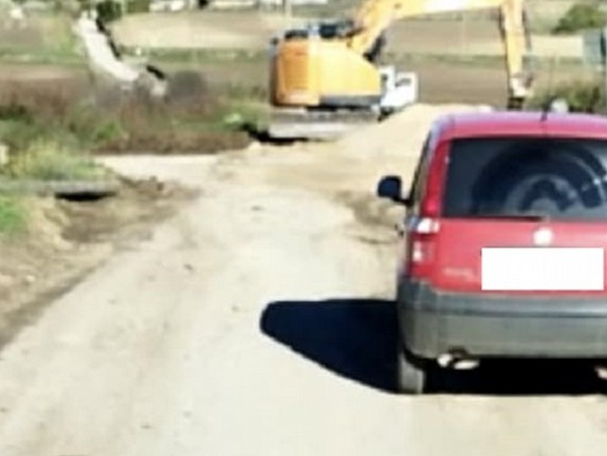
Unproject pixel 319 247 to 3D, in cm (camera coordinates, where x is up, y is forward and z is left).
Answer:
(-20, 2197, -17)

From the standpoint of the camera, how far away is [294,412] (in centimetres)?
1170

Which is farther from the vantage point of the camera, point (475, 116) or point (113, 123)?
point (113, 123)

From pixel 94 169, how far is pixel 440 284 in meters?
17.8

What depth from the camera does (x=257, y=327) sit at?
50.6ft

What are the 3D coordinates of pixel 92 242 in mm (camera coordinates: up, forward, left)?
(-155, 22689, 2309)

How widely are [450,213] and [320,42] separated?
91.0 ft

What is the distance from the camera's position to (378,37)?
4057 cm

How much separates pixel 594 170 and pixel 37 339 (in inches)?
184

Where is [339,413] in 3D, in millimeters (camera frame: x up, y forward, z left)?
(-1051, 11695, -202)

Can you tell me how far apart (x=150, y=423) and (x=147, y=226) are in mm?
13442

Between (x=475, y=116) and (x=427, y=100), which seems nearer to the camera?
(x=475, y=116)

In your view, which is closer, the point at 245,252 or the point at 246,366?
the point at 246,366

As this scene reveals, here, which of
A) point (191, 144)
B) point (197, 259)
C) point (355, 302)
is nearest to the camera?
point (355, 302)

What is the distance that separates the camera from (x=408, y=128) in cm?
3764

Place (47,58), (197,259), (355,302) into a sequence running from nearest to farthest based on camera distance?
(355,302) → (197,259) → (47,58)

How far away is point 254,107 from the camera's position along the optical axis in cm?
4774

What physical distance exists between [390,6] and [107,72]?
20.7 metres

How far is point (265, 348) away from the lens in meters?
14.3

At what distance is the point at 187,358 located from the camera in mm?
13786

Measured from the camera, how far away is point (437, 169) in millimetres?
11966

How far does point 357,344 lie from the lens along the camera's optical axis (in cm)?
1460

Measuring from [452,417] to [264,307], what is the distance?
512 centimetres
